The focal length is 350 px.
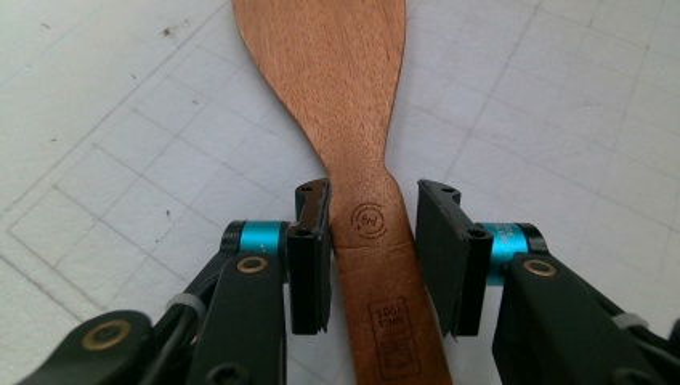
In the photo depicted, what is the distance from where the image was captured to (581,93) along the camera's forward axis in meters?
0.140

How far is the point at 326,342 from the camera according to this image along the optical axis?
0.103 meters

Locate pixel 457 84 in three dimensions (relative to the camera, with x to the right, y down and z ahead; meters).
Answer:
(0.048, -0.044, 0.142)

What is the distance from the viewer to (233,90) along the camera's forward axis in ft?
0.467

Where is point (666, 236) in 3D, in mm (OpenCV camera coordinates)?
(109, 15, 115)

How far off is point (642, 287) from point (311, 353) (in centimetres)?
10.5

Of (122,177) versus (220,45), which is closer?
(122,177)

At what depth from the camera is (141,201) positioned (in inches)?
4.83

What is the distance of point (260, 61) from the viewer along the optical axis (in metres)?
0.136

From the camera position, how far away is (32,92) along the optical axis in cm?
14.3

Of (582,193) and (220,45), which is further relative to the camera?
(220,45)

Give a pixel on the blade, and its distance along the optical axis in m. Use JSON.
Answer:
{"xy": [337, 89], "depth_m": 0.123}

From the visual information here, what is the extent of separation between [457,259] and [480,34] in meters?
0.124

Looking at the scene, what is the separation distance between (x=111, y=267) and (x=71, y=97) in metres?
0.079

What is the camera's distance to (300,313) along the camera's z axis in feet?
0.237

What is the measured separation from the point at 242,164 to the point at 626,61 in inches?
6.46

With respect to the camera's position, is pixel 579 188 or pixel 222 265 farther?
pixel 579 188

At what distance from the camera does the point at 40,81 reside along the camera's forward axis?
0.478 feet

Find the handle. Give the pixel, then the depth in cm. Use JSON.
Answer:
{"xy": [372, 265], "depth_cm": 9.1}
